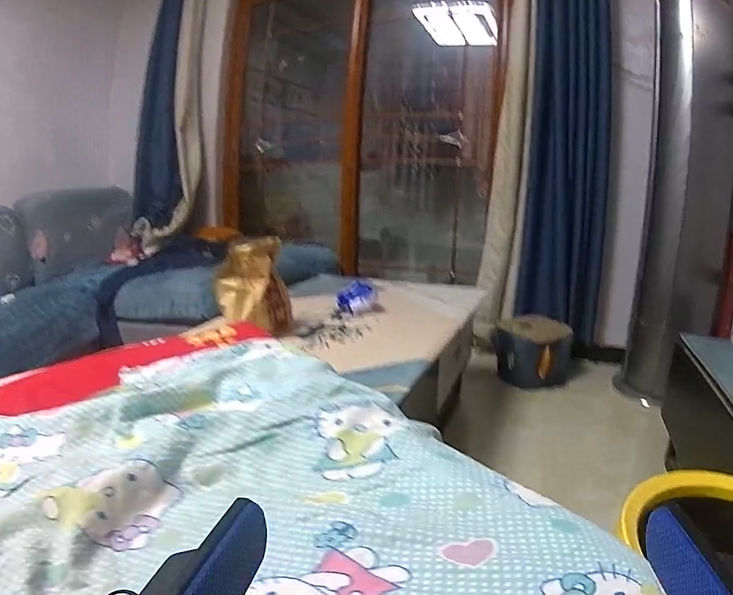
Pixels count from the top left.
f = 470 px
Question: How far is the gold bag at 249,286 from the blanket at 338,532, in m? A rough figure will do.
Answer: approximately 0.9 m

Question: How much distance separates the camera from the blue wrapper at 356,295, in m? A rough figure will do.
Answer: approximately 1.4 m

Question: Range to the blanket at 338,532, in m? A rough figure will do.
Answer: approximately 0.3 m

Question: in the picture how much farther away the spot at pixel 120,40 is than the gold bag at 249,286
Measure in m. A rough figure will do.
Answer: approximately 1.7 m

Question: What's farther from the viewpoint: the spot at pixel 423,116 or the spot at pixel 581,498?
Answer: the spot at pixel 423,116

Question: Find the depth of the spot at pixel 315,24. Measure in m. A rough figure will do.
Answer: approximately 2.5 m

